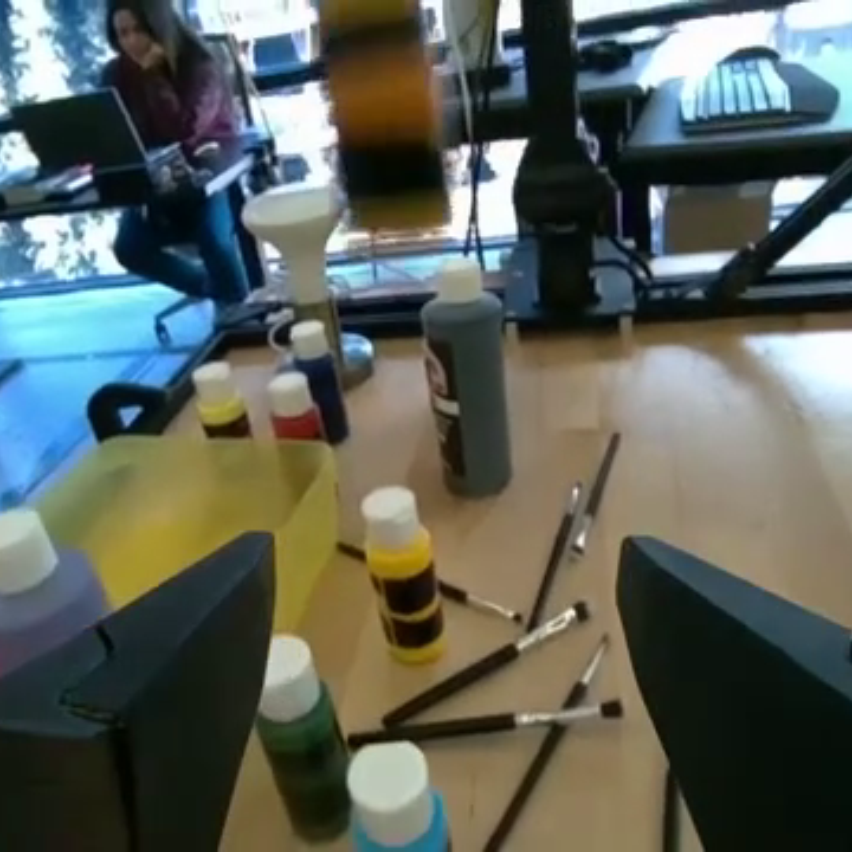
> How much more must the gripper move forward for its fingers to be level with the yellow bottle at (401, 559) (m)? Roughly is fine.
About 0.24 m, forward only.
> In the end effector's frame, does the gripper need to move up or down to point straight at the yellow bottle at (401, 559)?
Go down.
